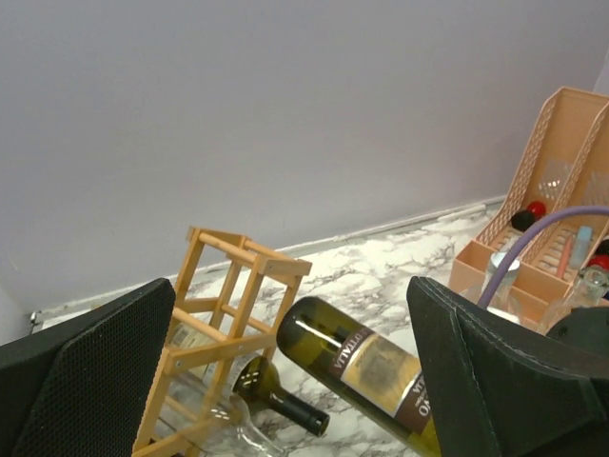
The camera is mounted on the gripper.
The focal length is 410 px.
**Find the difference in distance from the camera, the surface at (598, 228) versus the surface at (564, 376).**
72.3 centimetres

